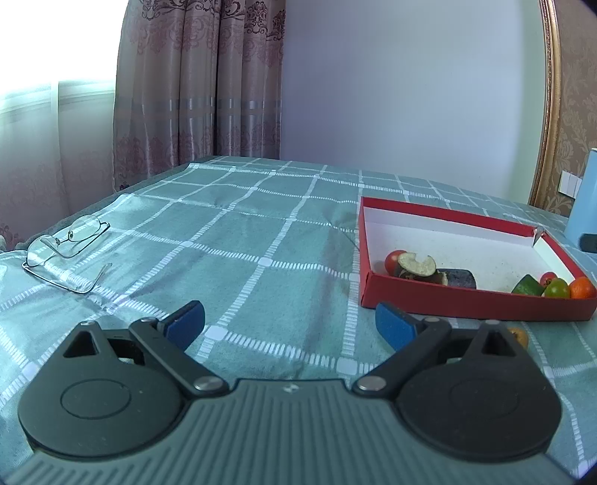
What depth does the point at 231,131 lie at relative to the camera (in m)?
1.01

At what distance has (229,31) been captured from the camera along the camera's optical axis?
2.688ft

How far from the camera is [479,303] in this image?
18.8cm

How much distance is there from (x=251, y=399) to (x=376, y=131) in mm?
1249

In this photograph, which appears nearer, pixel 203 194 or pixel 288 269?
pixel 288 269

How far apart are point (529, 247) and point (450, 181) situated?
829 mm

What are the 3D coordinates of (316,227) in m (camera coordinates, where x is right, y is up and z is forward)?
(0.031, 0.013, 0.347)

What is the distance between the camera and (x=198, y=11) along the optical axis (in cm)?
64.7

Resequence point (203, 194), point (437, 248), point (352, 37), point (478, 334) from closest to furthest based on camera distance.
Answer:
point (478, 334) → point (437, 248) → point (203, 194) → point (352, 37)

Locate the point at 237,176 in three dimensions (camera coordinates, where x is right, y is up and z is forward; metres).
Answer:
(-0.106, 0.120, 0.537)

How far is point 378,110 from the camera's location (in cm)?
108.9

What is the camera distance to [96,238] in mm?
277

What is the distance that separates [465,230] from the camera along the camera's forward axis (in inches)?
13.59

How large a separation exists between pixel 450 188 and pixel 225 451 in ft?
2.43

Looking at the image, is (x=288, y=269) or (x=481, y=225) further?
(x=481, y=225)

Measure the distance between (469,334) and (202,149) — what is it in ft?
3.15

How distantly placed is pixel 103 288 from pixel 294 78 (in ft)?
4.28

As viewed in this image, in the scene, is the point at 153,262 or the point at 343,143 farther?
the point at 343,143

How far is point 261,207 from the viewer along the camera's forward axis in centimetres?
39.6

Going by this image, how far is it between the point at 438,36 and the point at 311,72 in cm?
62.9

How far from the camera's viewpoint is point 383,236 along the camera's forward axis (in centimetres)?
33.1

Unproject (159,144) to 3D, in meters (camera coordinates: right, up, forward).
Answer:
(-0.442, 0.312, 0.827)

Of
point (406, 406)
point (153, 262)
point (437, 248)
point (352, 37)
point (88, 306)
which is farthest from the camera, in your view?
point (352, 37)
